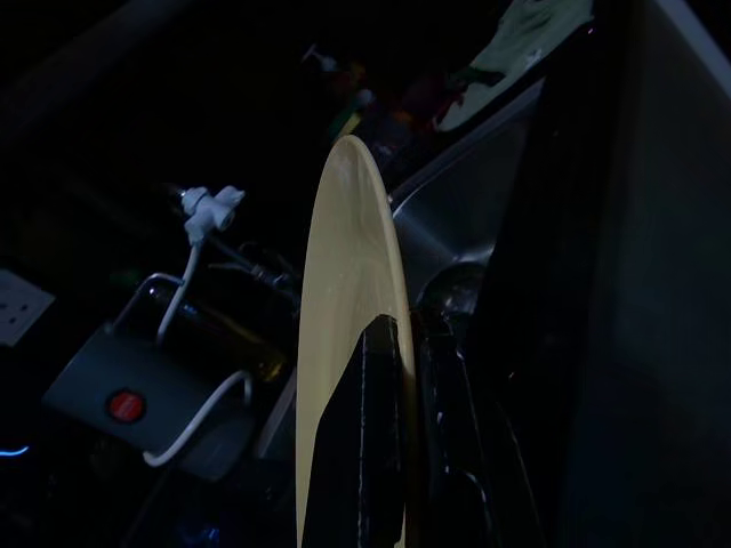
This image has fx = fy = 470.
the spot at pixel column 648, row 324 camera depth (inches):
16.5
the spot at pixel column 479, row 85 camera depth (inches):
29.5
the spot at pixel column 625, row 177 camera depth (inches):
18.7
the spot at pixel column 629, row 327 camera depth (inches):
15.7
